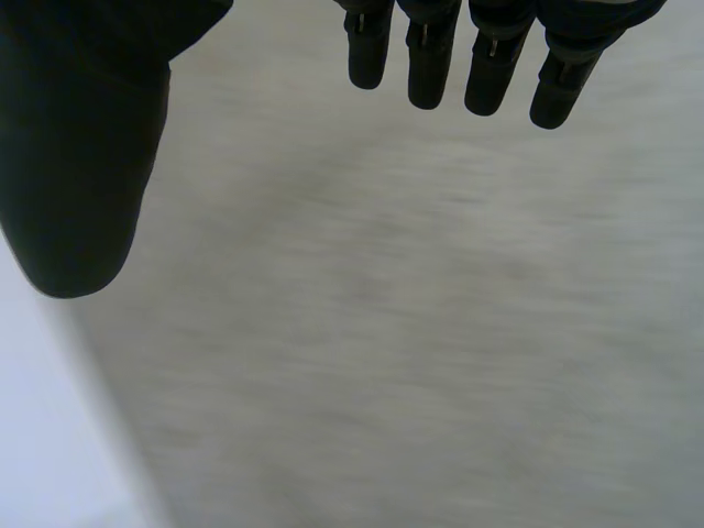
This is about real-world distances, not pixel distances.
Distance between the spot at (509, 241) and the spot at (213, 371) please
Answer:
It comes to 43.4 cm.
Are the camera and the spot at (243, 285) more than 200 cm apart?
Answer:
nope
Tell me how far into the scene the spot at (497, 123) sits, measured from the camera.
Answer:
That's 62.1 cm.
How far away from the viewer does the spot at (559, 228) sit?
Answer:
I'd estimate 57.2 cm.
